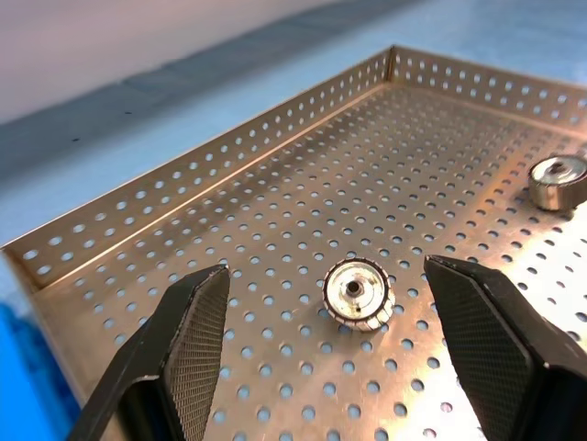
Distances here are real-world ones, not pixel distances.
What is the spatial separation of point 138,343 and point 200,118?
39.4cm

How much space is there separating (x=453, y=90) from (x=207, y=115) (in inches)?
10.74

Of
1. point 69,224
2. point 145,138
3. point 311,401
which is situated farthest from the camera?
point 145,138

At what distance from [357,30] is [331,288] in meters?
0.514

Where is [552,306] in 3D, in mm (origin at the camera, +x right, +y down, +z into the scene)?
(150, 48, 208)

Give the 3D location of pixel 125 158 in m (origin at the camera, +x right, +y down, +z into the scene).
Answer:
(-0.180, -0.069, 0.380)

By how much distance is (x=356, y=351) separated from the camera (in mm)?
199

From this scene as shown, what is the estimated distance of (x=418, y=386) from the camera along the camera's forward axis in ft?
0.609

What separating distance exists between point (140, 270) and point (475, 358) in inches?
8.83

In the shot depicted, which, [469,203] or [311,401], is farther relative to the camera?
[469,203]

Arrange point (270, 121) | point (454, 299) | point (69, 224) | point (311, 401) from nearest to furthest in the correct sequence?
point (454, 299) < point (311, 401) < point (69, 224) < point (270, 121)

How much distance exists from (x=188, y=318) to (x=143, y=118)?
16.86 inches

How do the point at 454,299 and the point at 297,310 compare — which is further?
the point at 297,310

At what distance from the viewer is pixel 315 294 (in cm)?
22.8

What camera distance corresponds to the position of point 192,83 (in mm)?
494

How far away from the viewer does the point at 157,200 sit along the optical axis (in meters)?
0.274

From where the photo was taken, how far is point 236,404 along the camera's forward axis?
18.5 cm

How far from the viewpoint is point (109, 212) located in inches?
9.88

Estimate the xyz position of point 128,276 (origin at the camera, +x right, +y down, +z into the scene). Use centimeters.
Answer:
(-11.3, 3.6, 24.6)

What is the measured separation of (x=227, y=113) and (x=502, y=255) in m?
0.323

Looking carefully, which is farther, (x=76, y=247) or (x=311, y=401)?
(x=76, y=247)

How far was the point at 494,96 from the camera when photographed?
1.145 feet

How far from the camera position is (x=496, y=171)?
29.6 centimetres
